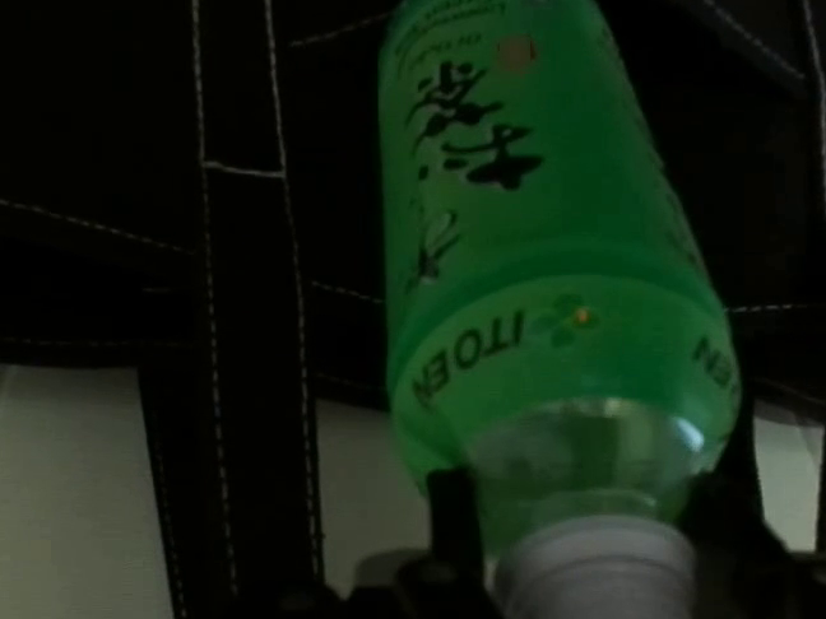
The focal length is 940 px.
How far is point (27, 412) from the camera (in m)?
0.333
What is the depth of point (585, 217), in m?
0.170
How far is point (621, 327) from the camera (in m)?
0.159
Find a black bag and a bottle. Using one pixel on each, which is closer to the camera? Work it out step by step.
Black bag: pixel (100, 194), depth ≈ 27.4 cm
Bottle: pixel (558, 362), depth ≈ 15.7 cm
Compare the depths: 15.7 < 27.4
Answer: bottle
